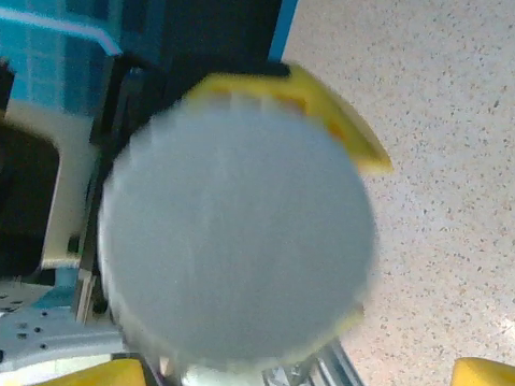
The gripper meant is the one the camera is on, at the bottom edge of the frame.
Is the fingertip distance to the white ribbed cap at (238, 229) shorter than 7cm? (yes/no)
Yes.
